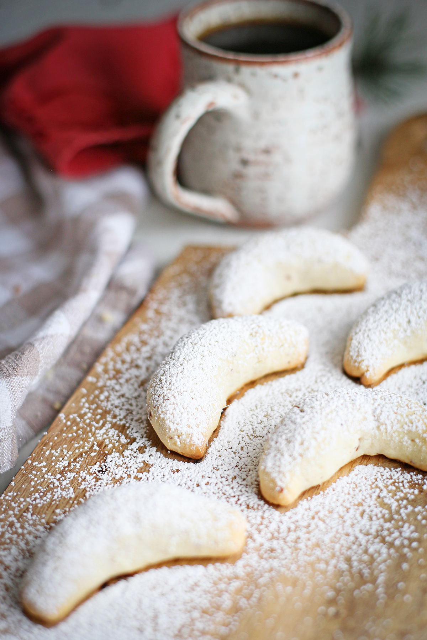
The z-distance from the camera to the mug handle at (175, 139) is 40.7 centimeters.
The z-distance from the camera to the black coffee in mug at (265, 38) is 44.8 centimeters.
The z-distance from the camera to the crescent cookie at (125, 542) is 30.8 centimeters.
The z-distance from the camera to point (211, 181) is 44.2 centimeters.
